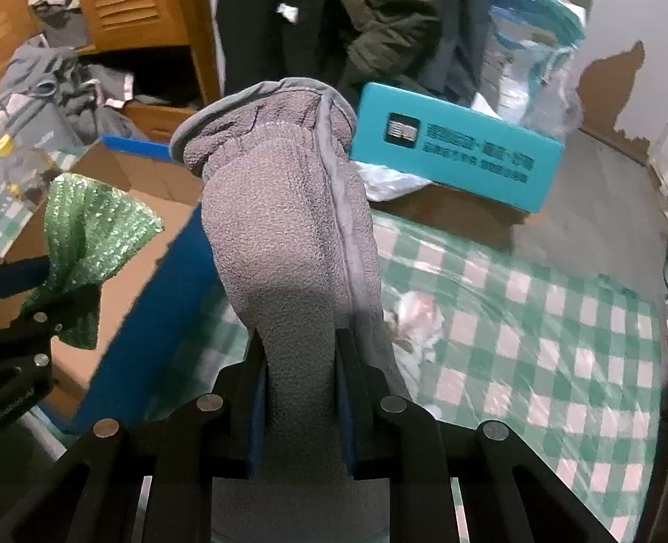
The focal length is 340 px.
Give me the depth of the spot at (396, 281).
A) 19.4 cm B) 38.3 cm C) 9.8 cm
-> B
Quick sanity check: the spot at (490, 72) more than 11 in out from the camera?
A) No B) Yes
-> B
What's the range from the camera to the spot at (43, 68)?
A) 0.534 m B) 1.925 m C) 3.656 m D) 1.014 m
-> A
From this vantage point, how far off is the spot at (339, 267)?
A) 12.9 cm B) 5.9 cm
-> A
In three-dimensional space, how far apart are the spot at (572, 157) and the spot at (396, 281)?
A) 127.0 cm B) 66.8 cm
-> A
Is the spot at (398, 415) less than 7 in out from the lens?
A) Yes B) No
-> A
